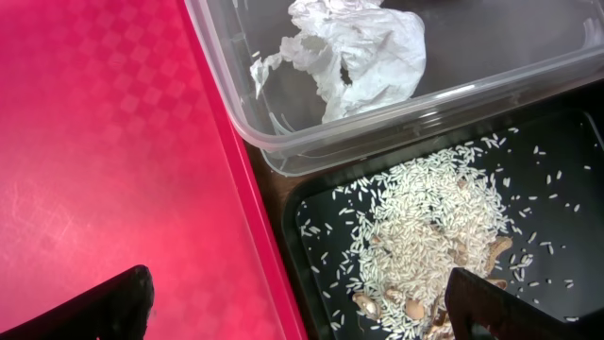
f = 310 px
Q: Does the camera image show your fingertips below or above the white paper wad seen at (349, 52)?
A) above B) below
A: B
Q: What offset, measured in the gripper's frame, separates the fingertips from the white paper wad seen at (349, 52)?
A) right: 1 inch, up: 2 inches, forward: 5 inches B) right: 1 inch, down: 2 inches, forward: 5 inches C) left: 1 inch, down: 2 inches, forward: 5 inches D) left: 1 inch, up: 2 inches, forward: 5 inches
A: A
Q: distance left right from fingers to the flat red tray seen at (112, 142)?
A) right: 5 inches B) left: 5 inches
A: B
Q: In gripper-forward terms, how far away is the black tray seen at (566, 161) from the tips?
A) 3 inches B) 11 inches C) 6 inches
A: C
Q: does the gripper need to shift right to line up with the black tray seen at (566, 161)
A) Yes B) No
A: A
